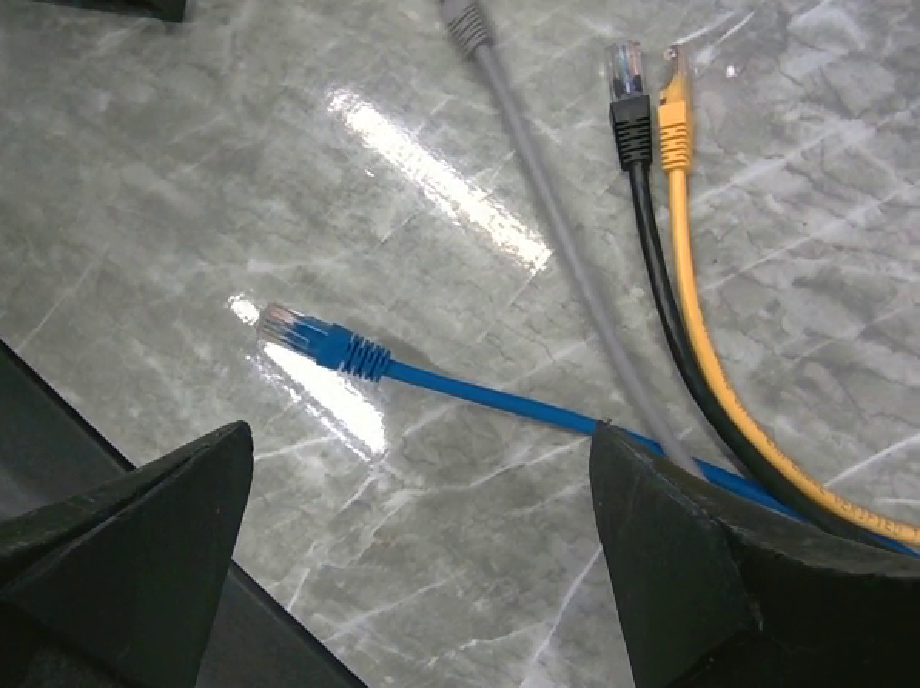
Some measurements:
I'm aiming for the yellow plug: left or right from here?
right
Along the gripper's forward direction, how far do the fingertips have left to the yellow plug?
about 11.1 cm
